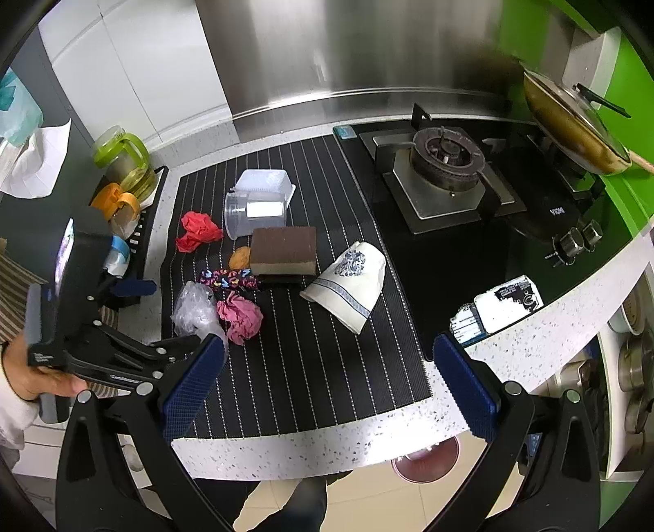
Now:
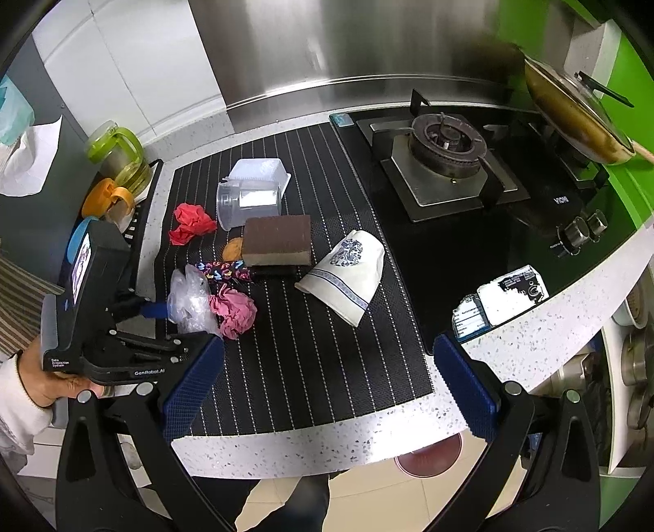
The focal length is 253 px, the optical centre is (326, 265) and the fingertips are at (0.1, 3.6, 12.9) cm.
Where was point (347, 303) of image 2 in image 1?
[350, 311]
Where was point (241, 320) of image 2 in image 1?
[249, 326]
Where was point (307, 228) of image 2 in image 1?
[313, 239]
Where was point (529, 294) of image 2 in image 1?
[524, 302]
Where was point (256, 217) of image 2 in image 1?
[263, 227]
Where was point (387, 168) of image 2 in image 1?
[388, 181]
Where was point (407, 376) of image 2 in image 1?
[406, 381]
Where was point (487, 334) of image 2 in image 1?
[483, 341]
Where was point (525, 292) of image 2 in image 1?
[520, 301]
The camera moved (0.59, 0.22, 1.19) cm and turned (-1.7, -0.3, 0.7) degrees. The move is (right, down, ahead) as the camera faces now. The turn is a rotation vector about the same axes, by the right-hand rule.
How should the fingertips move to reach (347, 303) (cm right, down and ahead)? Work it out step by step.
Match in image 1: (350, 311)
Lens distortion: small
With the camera's turn undone = (350, 311) rotated by (1.7, 0.3, -0.7) degrees = (352, 303)
Parallax in x = 352 - 347 = 5 px, too small to triangulate
Estimated depth ≈ 23.1 cm
Right of the camera = (x - centre x) * depth / focal length = (347 - 326) * 23.1 / 253 = 1.9 cm
Down from the camera = (y - centre y) * depth / focal length = (303 - 265) * 23.1 / 253 = 3.5 cm
From the fingertips = (right, down, depth) - fingertips = (1.9, 3.5, 23.1) - (0.1, 3.6, 12.9) = (1.8, -0.1, 10.2) cm
Between the fingers? no
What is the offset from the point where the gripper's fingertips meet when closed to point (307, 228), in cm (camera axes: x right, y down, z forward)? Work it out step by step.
Match in image 1: (313, 239)
Lens distortion: small
With the camera's turn undone = (313, 239) rotated by (1.7, 0.3, -0.7) degrees = (314, 232)
Parallax in x = 314 - 307 = 7 px, too small to triangulate
Estimated depth ≈ 25.4 cm
Right of the camera = (x - centre x) * depth / focal length = (307 - 326) * 25.4 / 253 = -1.9 cm
Down from the camera = (y - centre y) * depth / focal length = (228 - 265) * 25.4 / 253 = -3.7 cm
From the fingertips = (right, down, depth) - fingertips = (-1.9, -3.7, 25.4) - (0.1, 3.6, 12.9) = (-2.0, -7.3, 12.5) cm
Between the fingers? no
